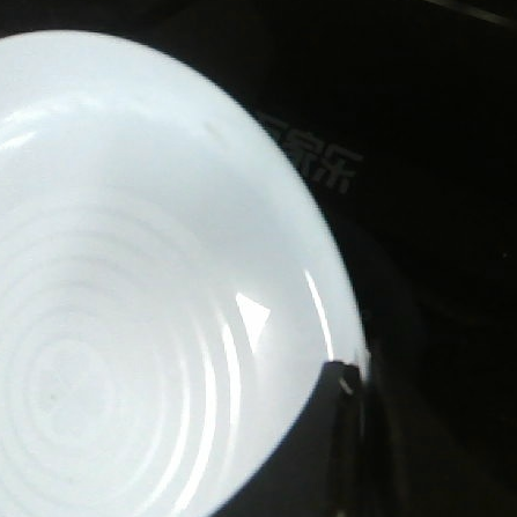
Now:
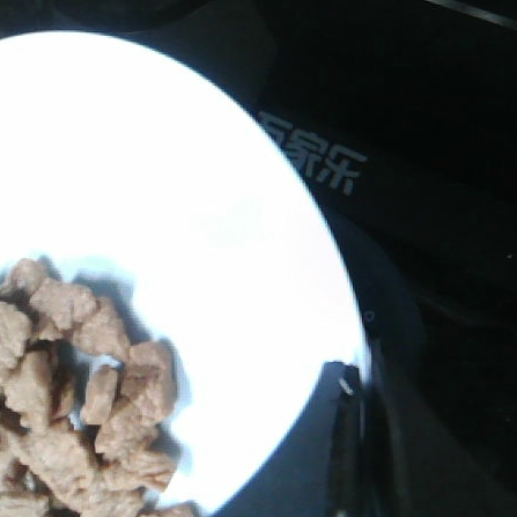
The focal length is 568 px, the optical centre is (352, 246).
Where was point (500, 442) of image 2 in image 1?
[498, 442]
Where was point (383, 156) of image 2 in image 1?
[380, 155]
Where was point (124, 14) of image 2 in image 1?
[119, 12]
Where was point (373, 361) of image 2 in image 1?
moved
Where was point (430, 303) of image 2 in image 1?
[428, 303]
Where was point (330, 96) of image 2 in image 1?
[327, 95]
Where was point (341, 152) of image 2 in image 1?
[337, 151]
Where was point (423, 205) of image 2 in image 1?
[421, 204]
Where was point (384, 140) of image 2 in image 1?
[381, 139]
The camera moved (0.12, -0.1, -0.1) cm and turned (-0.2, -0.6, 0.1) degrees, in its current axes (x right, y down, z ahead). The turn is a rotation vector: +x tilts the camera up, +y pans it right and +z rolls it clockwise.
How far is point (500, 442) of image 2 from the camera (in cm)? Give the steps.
Same point in image 1: (498, 442)
Lens distortion: small
Without the rotation = (498, 442) rotated by (0.2, 0.6, -0.1) degrees = (505, 440)
Disparity in x = 505 - 500 = 5 px, too small to triangulate
Estimated depth ≈ 17.2 cm
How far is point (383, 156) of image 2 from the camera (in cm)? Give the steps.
Same point in image 1: (380, 155)
Lens distortion: small
Without the rotation = (380, 155) rotated by (0.2, 0.6, -0.1) degrees = (386, 153)
Disparity in x = 386 - 383 = 3 px, too small to triangulate
Estimated depth ≈ 19.6 cm
